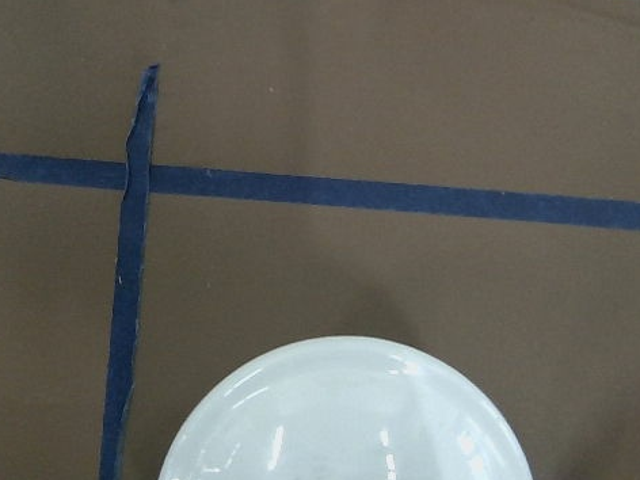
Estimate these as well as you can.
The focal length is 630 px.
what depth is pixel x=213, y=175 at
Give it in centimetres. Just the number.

21.6

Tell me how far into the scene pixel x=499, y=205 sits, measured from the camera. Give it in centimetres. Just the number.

21.4

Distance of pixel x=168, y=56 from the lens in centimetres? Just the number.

21.7

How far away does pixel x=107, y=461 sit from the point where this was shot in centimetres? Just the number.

21.8

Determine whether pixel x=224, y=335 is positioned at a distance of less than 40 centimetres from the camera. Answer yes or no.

yes

